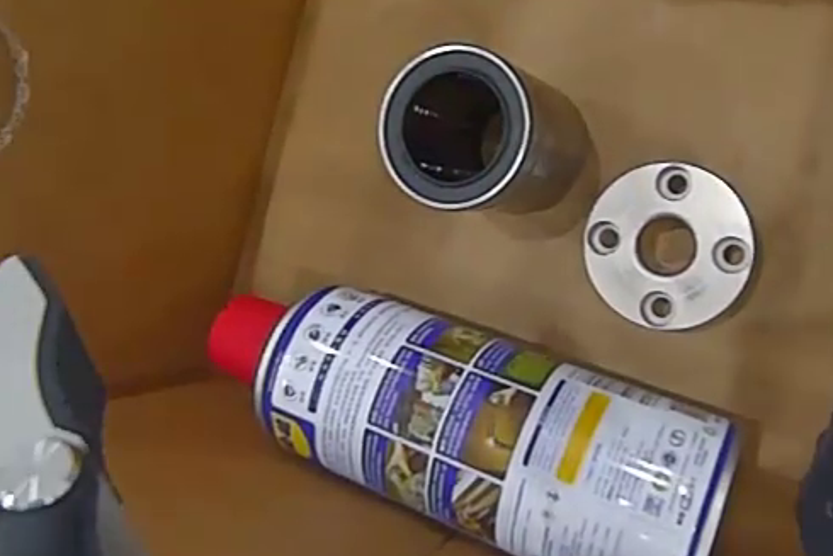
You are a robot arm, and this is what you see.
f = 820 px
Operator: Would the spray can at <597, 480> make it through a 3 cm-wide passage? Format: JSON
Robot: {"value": false}
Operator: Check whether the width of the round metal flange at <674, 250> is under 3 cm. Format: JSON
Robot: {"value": false}
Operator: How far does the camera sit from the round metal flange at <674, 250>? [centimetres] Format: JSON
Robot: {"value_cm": 28.1}
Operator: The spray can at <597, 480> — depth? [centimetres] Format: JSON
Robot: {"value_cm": 23.7}
